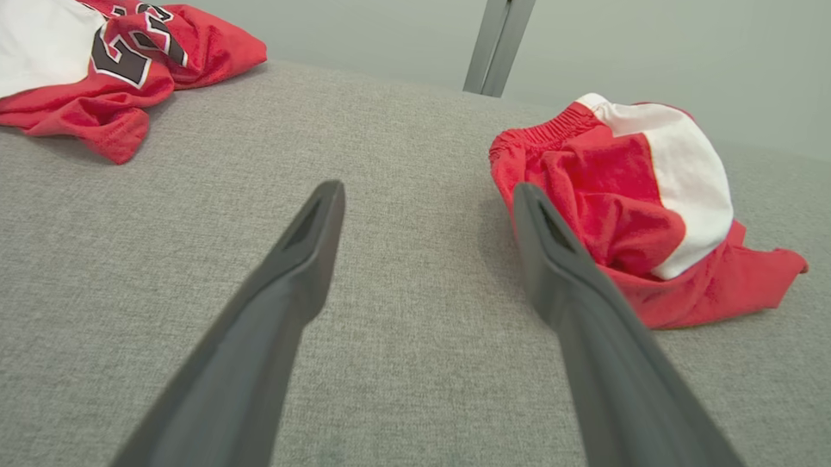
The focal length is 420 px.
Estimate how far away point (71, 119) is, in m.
0.237
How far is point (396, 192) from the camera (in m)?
0.274
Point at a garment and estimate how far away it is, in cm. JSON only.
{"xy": [622, 221], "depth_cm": 19.1}
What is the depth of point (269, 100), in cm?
34.5
